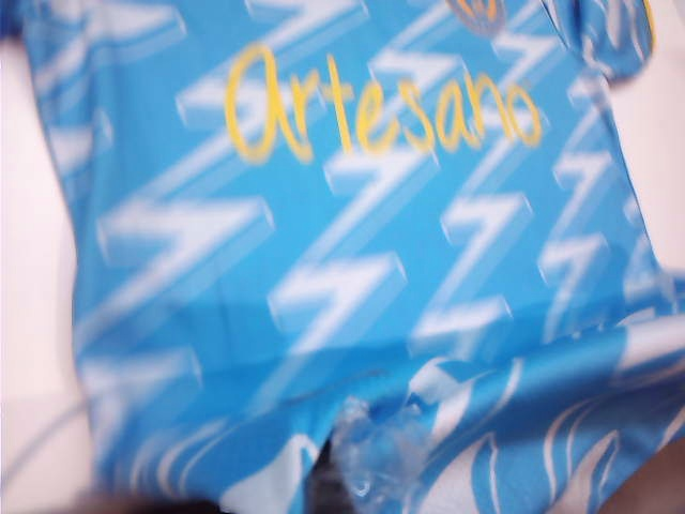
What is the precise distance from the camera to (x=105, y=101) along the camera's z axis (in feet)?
0.84

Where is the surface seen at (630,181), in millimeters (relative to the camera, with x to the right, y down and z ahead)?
(273, -75, 478)

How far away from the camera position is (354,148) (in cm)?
32.7

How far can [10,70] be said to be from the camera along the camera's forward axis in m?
0.24

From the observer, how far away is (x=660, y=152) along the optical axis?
1.712ft

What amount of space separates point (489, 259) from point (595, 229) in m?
0.14

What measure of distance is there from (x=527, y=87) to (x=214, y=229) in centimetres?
31.7

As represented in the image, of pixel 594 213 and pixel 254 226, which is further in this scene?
pixel 594 213

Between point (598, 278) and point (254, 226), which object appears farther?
point (598, 278)

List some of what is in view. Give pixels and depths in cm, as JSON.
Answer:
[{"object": "jersey", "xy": [353, 214], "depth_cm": 31.3}]

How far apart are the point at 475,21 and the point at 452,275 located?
0.770 ft

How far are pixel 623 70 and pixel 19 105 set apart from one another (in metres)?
0.55

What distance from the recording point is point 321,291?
28.9cm

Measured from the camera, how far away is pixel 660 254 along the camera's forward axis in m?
0.47

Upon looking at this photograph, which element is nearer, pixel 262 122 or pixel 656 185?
pixel 262 122

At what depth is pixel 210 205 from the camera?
27.0 centimetres

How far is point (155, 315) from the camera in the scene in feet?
0.80

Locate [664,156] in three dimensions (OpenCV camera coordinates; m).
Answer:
(0.334, -0.108, 0.522)
